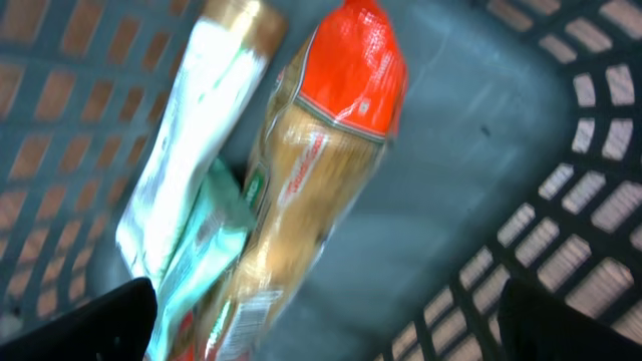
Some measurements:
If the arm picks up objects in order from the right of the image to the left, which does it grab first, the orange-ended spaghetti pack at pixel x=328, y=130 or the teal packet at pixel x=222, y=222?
the orange-ended spaghetti pack
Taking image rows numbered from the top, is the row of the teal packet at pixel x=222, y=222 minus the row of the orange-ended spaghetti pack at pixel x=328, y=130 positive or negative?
positive
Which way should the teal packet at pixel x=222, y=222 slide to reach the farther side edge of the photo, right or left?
right
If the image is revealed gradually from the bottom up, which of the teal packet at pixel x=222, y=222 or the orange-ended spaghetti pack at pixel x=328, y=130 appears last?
the orange-ended spaghetti pack
